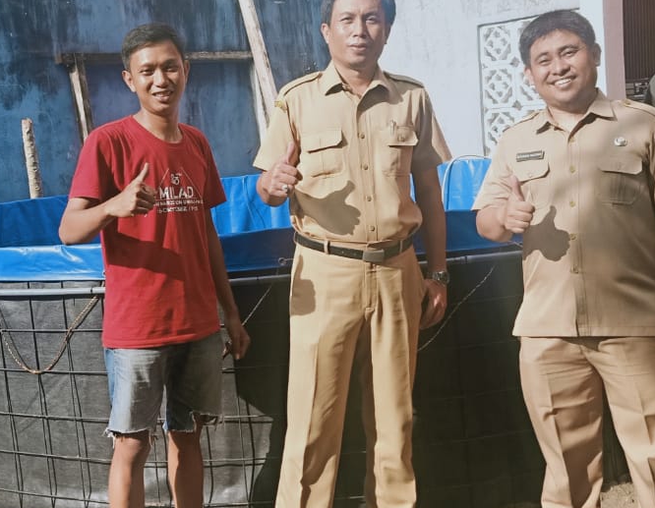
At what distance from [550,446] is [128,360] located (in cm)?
122

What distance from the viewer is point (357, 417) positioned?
3.23 meters

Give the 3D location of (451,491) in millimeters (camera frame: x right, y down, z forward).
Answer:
(431, 826, 3248)

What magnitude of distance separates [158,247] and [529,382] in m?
1.12

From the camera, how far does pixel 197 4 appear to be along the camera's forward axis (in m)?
8.23

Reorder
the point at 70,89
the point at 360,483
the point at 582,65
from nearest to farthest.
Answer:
the point at 582,65, the point at 360,483, the point at 70,89

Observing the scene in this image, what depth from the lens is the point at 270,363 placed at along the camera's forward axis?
3.12 metres

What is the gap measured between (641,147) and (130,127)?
1399 millimetres

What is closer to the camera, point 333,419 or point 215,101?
point 333,419

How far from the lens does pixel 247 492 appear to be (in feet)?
10.5

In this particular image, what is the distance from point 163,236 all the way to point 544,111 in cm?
113

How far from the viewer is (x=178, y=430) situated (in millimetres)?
2709

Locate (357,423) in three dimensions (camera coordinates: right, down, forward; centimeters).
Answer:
(10, 59, 322)

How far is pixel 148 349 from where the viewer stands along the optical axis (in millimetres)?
2511

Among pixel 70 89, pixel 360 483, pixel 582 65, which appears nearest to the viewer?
pixel 582 65

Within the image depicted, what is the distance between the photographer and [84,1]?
7.36m

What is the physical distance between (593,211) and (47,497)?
2.20 m

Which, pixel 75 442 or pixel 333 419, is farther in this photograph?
pixel 75 442

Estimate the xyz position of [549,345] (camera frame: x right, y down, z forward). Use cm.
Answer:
(61, 25, 256)

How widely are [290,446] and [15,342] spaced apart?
123 cm

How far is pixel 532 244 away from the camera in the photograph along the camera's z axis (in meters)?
2.59

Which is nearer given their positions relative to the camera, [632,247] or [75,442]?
[632,247]

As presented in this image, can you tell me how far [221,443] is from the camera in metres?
3.19
